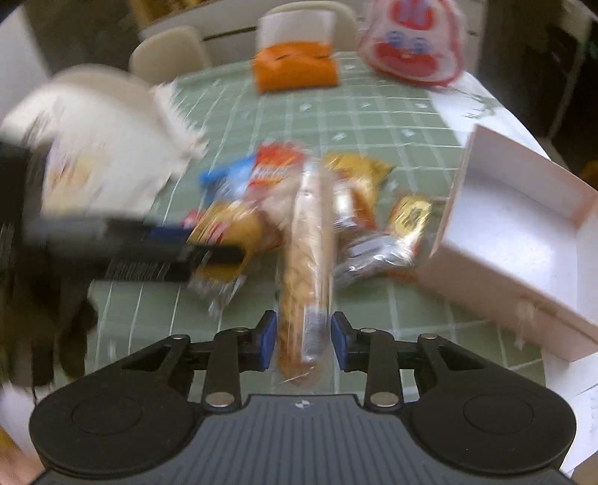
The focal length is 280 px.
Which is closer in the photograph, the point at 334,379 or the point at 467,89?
the point at 334,379

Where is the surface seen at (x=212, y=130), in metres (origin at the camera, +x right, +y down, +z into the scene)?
(-0.148, -0.199, 0.407)

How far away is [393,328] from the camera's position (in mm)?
213

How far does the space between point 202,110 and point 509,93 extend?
232.6 cm

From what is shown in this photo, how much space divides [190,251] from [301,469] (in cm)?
13.7

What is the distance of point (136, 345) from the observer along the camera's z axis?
0.741 feet

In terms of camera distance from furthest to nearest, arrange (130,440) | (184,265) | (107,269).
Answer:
(184,265) → (107,269) → (130,440)

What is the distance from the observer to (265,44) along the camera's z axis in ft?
1.338

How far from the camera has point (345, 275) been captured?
22.6 centimetres

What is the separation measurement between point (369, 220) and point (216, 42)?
1.298m

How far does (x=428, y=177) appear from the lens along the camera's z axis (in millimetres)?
298

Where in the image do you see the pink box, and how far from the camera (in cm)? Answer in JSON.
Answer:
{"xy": [522, 232], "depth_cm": 24.3}

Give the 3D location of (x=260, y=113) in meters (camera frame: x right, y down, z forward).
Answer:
(-0.070, -0.230, 0.415)

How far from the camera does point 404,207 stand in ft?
0.828

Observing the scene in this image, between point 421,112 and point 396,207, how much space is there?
241mm

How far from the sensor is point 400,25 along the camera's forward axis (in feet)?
1.135

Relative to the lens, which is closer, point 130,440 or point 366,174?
point 130,440

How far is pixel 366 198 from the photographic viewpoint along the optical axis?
25.5 centimetres

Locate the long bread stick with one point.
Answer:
(308, 261)
